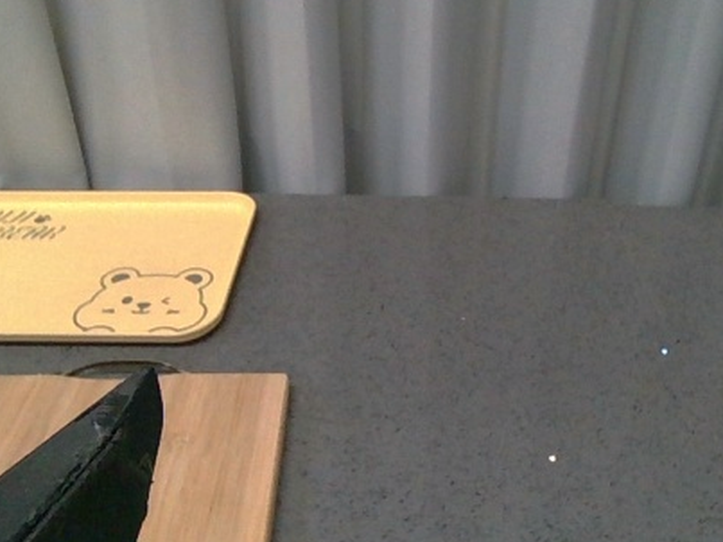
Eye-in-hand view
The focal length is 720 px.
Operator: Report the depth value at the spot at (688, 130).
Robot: 69.3cm
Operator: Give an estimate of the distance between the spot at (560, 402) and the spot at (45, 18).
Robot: 57.1cm
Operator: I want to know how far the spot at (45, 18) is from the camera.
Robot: 66.4cm
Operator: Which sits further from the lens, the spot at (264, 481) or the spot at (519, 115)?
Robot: the spot at (519, 115)
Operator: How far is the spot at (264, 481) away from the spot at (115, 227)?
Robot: 37.1cm
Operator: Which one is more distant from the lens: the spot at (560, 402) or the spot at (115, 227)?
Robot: the spot at (115, 227)
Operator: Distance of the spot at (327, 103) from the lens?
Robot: 71.0cm
